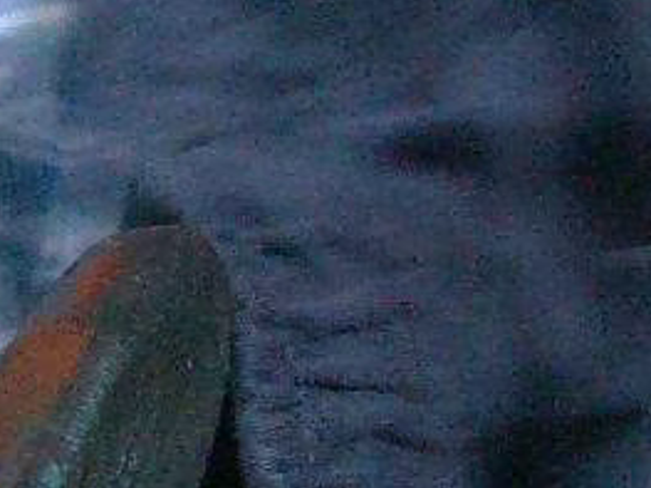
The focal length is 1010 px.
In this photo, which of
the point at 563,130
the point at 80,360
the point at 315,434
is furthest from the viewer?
the point at 563,130

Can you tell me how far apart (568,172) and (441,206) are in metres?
0.024

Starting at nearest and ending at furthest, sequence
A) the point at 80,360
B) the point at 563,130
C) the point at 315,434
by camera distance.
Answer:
the point at 80,360 → the point at 315,434 → the point at 563,130

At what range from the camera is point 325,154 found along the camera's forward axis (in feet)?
0.436

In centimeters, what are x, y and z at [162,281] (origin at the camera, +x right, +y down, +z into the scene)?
(-1.3, 0.3, 8.6)

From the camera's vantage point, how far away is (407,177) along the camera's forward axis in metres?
0.136

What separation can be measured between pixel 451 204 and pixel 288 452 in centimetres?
4.5

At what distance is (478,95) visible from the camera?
141 millimetres

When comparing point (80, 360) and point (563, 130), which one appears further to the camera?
point (563, 130)

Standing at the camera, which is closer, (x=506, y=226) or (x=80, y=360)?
(x=80, y=360)

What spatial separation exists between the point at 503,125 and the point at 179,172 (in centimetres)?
4.6

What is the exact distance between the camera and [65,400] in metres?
0.070

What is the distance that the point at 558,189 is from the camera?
0.491 feet

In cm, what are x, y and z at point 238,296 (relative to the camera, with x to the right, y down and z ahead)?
(-1.0, 0.6, 11.9)

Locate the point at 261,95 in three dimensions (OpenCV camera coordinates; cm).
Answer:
(-0.8, -2.0, 13.4)

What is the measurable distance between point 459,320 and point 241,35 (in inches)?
1.89

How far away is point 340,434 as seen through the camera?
0.385 feet

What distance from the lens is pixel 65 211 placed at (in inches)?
5.74

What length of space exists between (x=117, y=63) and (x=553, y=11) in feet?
0.205

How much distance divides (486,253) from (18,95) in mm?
71

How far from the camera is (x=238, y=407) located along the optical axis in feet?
0.369

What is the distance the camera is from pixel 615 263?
0.156m
